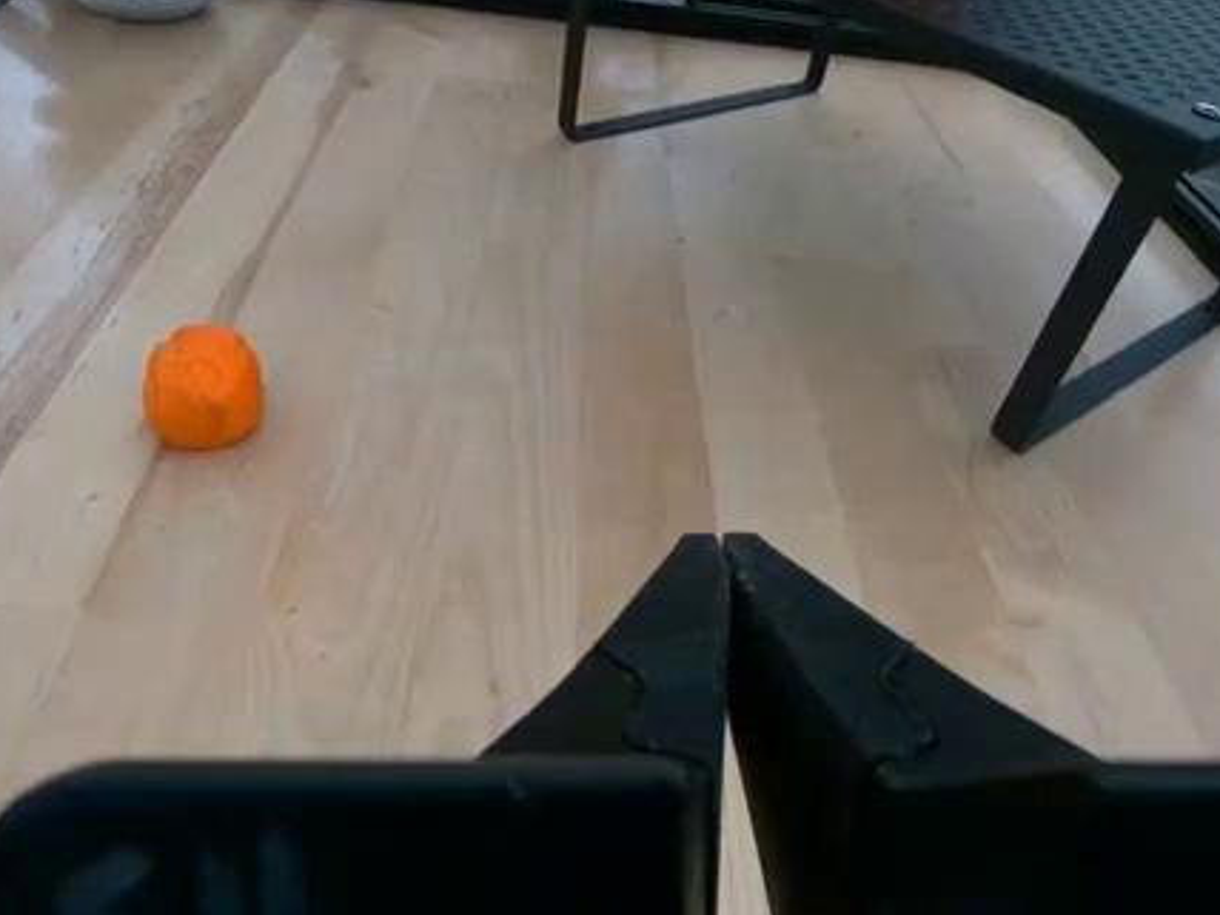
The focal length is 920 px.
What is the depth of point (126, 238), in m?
0.402
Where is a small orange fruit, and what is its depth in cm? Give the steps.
Location: (200, 391)
Edges: (202, 326), (202, 448)
Apparent size = 448 − 326 = 122 px
Real size ≈ 4.1 cm
Depth = focal length × real size ÷ apparent size = 920 × 4.1 ÷ 122 = 30.9 cm
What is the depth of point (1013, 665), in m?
0.287
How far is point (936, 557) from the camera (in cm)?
31.8
